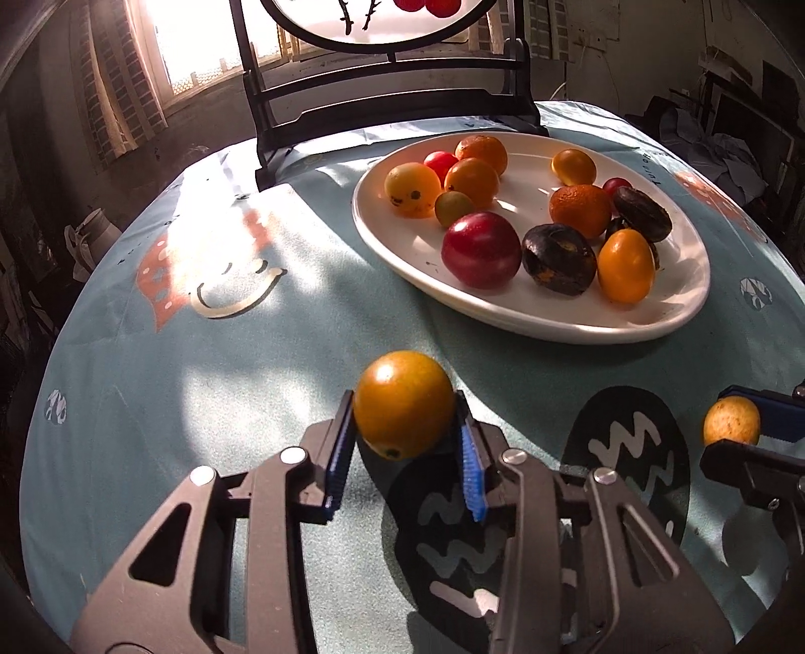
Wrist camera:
> Let me know whether the red plum at pixel <480, 250> exceeds 7cm in width. (yes/no)
No
> Compare the orange fruit at pixel <402, 403> with the teal patterned cloth at pixel <201, 362>: which one is closer to the camera?
orange fruit
> Grasp planning: width of the orange fruit at pixel <402, 403> in centimetres? Just the number.
3.6
> Estimate the true distance between the teal patterned cloth at pixel <201, 362> and the orange fruit at pixel <402, 403>. (Unit: centimetres) Just the number.
13.1
